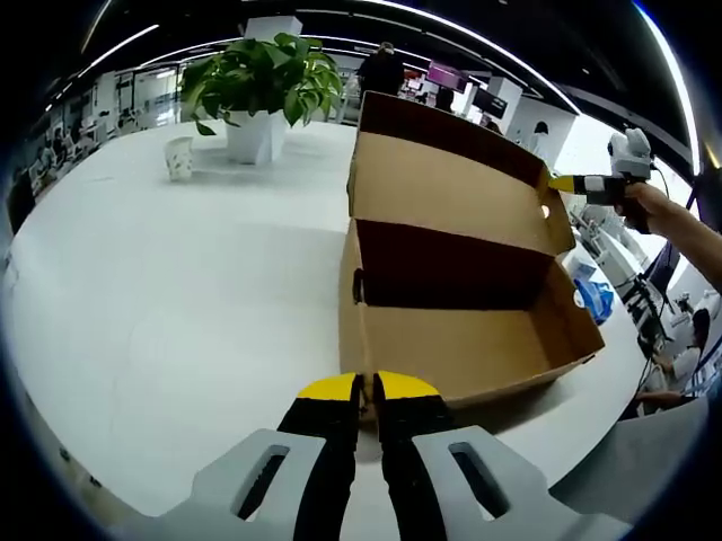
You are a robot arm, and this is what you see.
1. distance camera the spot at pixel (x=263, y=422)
147 mm.
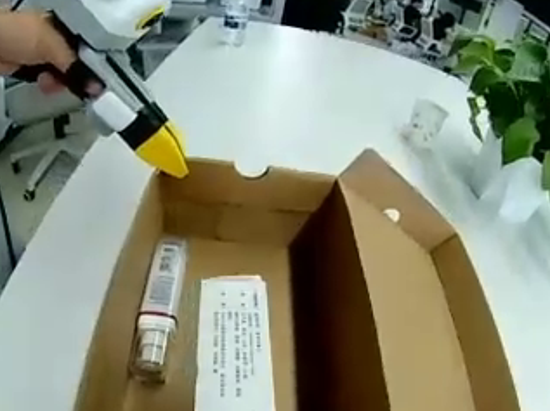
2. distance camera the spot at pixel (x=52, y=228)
327 mm.
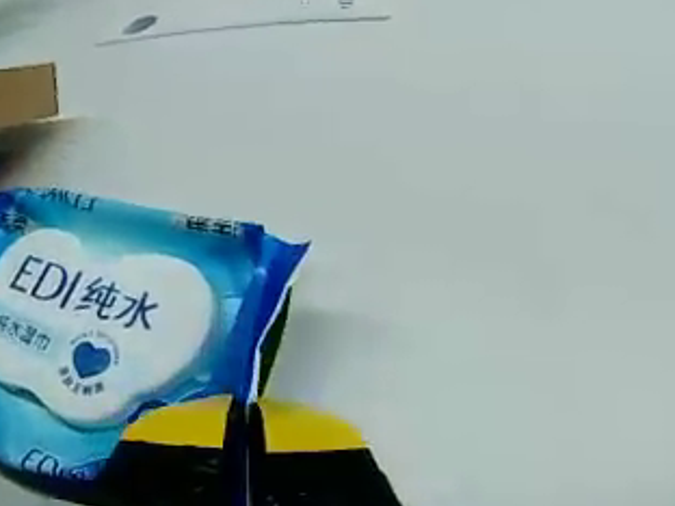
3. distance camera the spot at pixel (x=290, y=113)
268 mm.
